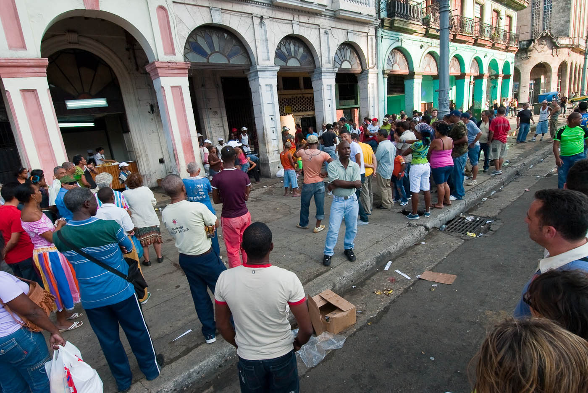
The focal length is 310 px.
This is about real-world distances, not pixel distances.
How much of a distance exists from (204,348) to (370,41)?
14966mm

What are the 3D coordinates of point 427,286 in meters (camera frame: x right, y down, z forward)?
(1.77, 1.19, 4.08)

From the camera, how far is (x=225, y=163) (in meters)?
4.12

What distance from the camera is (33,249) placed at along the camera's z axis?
12.1 ft

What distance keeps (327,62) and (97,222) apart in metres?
12.2

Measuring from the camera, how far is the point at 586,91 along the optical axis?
45.8 m

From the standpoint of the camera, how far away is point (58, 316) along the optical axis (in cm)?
376

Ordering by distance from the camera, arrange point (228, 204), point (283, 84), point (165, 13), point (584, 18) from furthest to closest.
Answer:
point (584, 18) → point (283, 84) → point (165, 13) → point (228, 204)

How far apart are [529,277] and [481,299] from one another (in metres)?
0.88

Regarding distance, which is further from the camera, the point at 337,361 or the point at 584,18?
the point at 584,18

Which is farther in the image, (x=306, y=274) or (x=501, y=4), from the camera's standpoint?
(x=501, y=4)

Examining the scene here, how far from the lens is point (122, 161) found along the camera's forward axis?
12.1m

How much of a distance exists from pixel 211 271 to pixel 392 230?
3720mm

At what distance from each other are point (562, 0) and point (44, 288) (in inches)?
2166

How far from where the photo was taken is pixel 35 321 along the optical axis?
6.95 ft

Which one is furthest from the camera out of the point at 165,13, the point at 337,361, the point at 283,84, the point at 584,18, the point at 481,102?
the point at 584,18

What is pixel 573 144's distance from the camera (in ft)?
17.9

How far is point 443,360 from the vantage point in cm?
282

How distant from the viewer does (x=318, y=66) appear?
41.4 ft

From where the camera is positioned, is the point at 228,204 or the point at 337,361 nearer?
the point at 337,361

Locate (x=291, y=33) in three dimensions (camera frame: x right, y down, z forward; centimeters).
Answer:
(-9, -607, 1142)

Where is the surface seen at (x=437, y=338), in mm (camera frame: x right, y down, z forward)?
(1445, 1434, 3107)

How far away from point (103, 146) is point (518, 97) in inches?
1718
